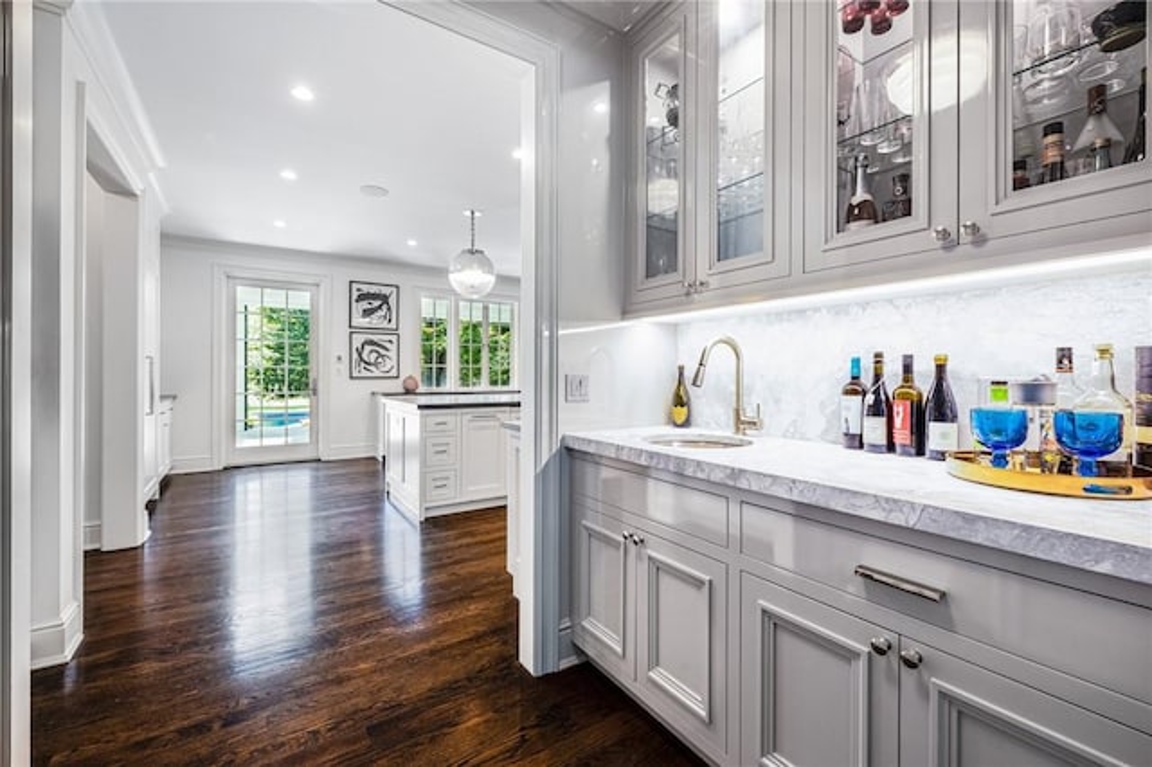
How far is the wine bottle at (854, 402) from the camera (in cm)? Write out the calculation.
Edges: (853, 356), (853, 449)
Real span ≈ 28.7 cm
Span in pixels = 449 - 356 = 93 px
Focal length ≈ 510 px
Distance = focal length * real span / span in pixels = 510 * 28.7 / 93 = 157.4 cm
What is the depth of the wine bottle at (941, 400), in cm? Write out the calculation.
Edges: (940, 354), (942, 460)
Real span ≈ 28.6 cm
Span in pixels = sqrt((942 - 940)^2 + (460 - 354)^2) = 106 px
Distance = focal length * real span / span in pixels = 510 * 28.6 / 106 = 137.6 cm
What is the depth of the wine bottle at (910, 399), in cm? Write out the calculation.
Edges: (908, 354), (908, 456)
Real span ≈ 28.9 cm
Span in pixels = 456 - 354 = 102 px
Distance = focal length * real span / span in pixels = 510 * 28.9 / 102 = 144.5 cm
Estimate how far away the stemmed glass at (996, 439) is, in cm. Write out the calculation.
Edges: (1000, 405), (1000, 468)
Real span ≈ 14.2 cm
Span in pixels = 468 - 405 = 63 px
Distance = focal length * real span / span in pixels = 510 * 14.2 / 63 = 115.0 cm
